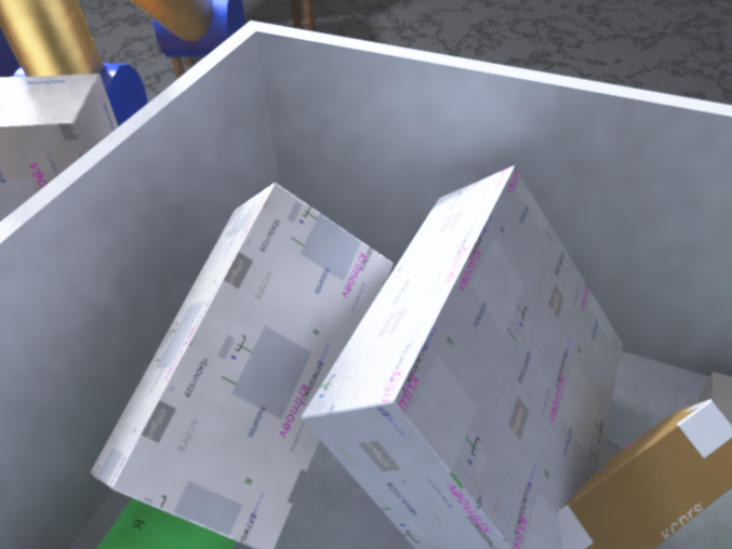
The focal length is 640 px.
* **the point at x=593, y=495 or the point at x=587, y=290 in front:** point at x=593, y=495
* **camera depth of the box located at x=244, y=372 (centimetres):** 33.3
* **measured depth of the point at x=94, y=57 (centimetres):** 50.3
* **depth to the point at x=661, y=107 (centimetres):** 37.4
